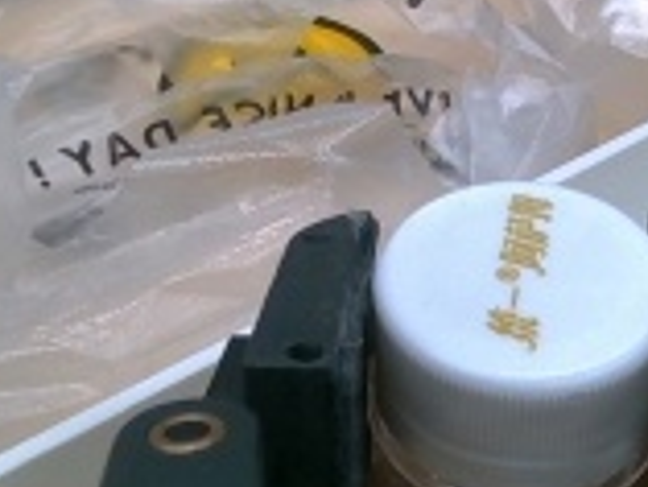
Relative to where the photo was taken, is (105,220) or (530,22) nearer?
(105,220)

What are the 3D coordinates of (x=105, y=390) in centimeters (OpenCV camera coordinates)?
(-4.5, 3.1, 19.4)

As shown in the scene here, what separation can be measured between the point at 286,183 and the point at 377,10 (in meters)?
0.174

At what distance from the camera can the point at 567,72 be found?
324mm

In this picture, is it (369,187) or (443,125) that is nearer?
(369,187)

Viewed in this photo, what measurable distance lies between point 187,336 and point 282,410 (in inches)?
5.25

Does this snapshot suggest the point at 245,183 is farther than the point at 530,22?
No

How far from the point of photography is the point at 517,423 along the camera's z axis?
72 millimetres

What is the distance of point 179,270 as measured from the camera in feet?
0.664

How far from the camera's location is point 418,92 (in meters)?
0.371

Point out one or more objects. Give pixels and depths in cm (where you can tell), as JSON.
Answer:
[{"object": "bin", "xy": [55, 154], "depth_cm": 33.8}, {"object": "white cap", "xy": [526, 299]}]

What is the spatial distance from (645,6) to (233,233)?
0.622 feet

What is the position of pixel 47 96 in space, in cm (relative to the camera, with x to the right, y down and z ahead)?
(-9.9, -5.3, 33.6)

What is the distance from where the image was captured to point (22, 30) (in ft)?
1.097

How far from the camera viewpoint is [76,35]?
34.0 centimetres

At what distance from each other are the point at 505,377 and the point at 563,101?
267 millimetres

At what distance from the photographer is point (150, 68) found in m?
0.352

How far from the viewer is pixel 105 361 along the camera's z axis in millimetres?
194
